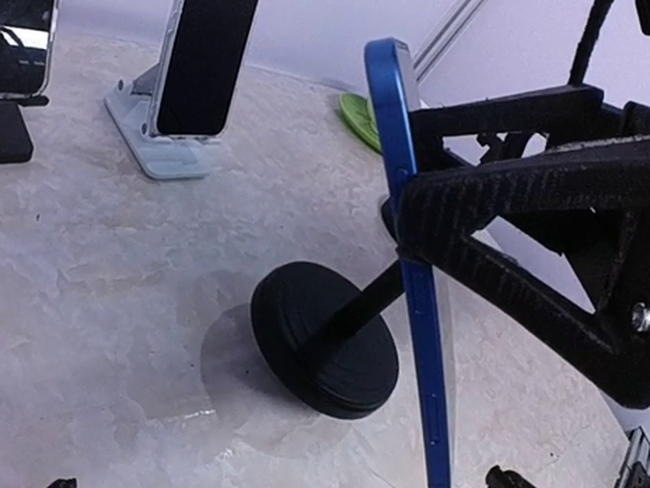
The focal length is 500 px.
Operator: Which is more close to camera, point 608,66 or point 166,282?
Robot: Going with point 166,282.
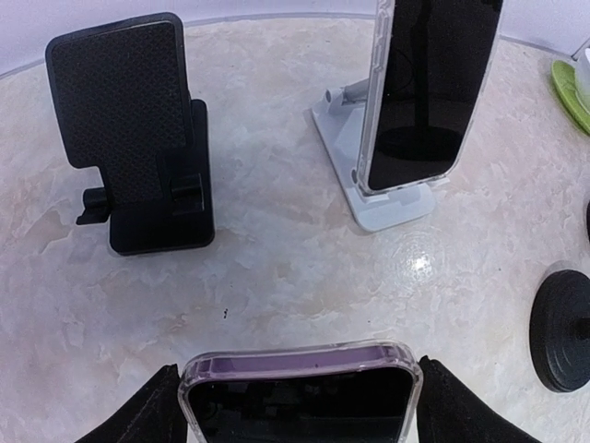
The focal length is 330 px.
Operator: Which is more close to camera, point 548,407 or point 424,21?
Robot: Going with point 424,21.
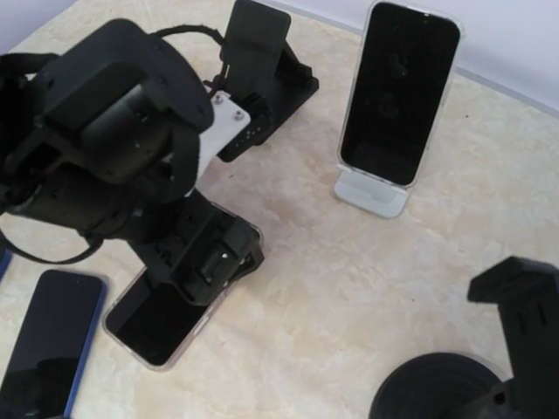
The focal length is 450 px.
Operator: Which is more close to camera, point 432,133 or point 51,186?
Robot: Going with point 51,186.
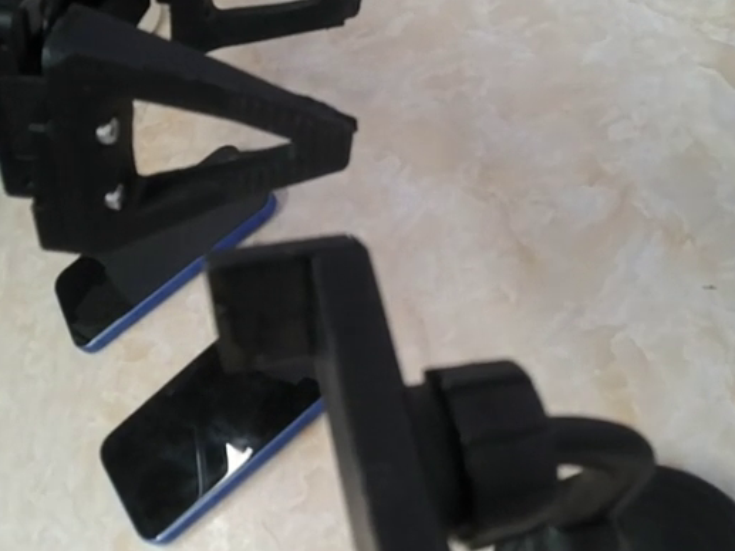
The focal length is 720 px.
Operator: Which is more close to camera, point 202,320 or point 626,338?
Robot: Going with point 626,338.
